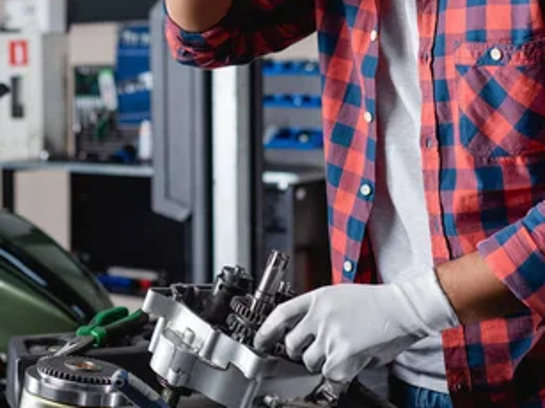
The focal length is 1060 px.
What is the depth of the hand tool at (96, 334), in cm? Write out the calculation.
Opposite edges: (55, 350), (147, 316)
Actual span parallel to the image plane ~ 10.2 cm
Span in the image = sqrt((147 - 55)**2 + (350 - 316)**2) = 98 px
Distance = focal length * actual span / span in the image = 1060 * 10.2 / 98 = 110.3 cm
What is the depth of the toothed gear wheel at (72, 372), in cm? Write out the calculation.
Opposite edges: (35, 364), (113, 375)
Actual span parallel to the image plane ~ 6.7 cm
Span in the image = sqrt((113 - 35)**2 + (375 - 364)**2) = 79 px
Distance = focal length * actual span / span in the image = 1060 * 6.7 / 79 = 89.9 cm
